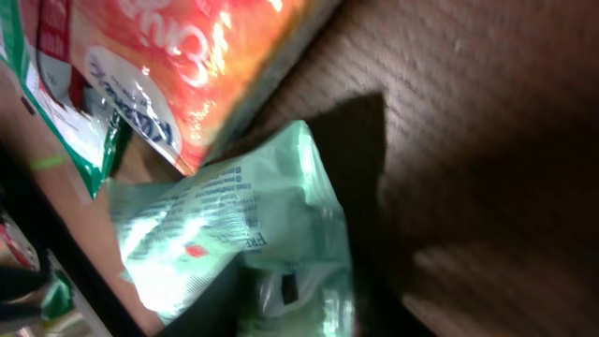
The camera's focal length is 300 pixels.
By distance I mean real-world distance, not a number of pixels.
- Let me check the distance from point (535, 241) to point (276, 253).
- Somewhere around 6cm.
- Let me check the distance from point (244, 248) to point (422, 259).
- Somewhere around 5cm.
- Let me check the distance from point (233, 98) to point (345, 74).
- Somewhere around 3cm.
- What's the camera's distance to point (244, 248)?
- It's 8cm away.
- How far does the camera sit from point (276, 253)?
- About 8cm from the camera.
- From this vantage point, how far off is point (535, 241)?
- Maybe 7cm.
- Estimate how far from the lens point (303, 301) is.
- It's 8cm away.
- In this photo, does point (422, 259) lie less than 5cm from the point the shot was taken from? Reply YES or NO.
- NO
